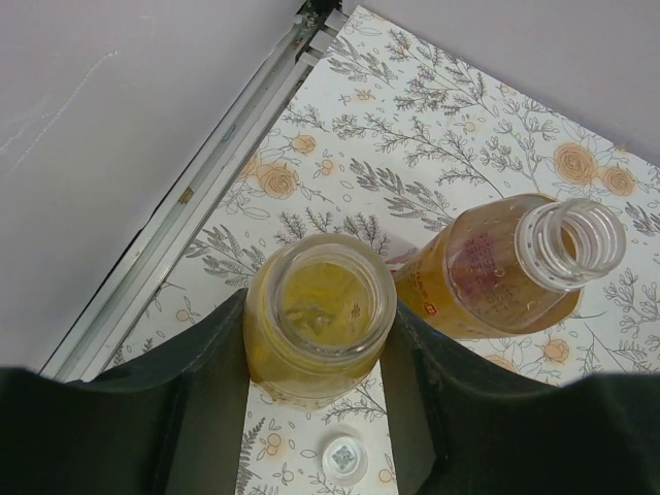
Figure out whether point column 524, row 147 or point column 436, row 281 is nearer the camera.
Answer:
Point column 436, row 281.
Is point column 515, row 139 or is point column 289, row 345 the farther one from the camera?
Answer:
Point column 515, row 139.
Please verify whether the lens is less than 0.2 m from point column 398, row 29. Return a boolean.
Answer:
False
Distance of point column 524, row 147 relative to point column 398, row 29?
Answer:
Roughly 0.156 m.
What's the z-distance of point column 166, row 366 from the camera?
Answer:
Roughly 0.079 m.
